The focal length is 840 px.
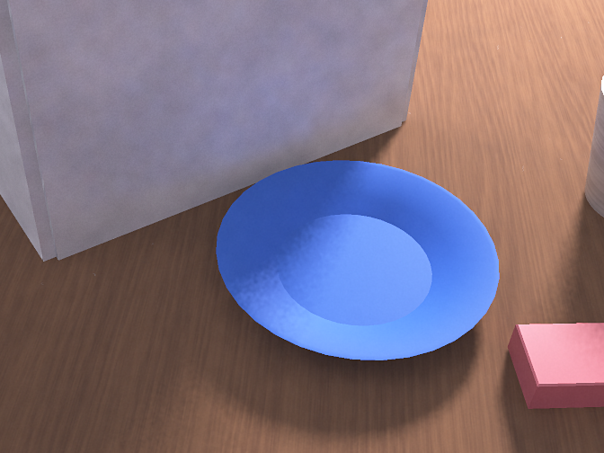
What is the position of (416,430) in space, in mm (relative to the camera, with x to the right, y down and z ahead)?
(56, 100, 413)

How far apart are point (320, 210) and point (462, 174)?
0.11 metres

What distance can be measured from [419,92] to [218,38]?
0.22 meters

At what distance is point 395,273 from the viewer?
485 millimetres

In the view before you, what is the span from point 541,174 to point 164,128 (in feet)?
0.85

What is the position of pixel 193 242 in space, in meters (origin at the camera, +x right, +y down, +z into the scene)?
(-0.065, 0.009, 0.499)

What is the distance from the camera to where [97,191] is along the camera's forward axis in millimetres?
467

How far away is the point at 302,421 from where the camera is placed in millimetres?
412

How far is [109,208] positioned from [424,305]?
0.19 metres

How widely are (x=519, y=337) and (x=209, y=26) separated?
0.23 meters

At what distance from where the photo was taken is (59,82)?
0.41 metres

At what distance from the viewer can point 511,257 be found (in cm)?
50.7

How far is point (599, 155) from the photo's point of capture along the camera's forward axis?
52.0 centimetres

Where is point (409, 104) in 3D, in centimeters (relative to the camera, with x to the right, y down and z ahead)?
(7.9, -8.9, 61.9)

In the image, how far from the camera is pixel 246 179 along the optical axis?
1.757 feet

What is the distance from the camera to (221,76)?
0.47m

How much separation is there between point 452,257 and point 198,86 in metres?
0.17

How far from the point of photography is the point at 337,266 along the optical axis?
486mm
